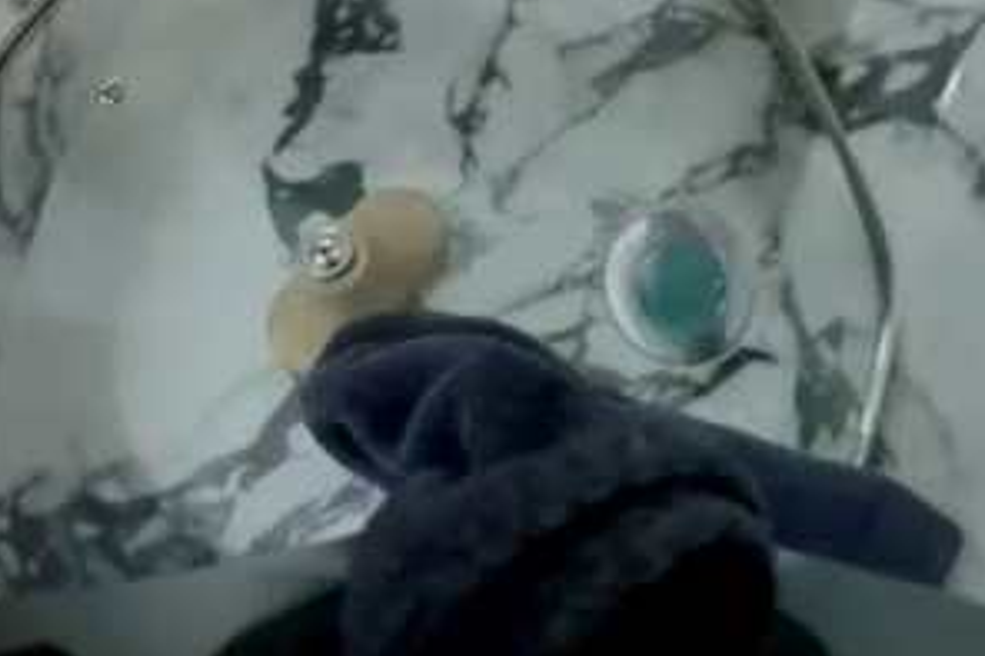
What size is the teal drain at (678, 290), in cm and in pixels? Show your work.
Actual span ≈ 6.1 cm
Edges: (665, 207), (691, 368)
Span in the image = √((691 − 665)² + (368 − 207)²) = 163 px
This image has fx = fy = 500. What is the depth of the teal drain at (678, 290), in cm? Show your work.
Depth = focal length × actual span ÷ span in the image = 500 × 6.1 ÷ 163 = 18.7 cm
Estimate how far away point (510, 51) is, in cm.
20.5
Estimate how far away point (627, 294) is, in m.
0.178
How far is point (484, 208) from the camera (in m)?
0.186
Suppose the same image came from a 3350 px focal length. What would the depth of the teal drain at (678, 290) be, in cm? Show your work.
Depth = focal length × actual span ÷ span in the image = 3350 × 6.1 ÷ 163 = 125.4 cm
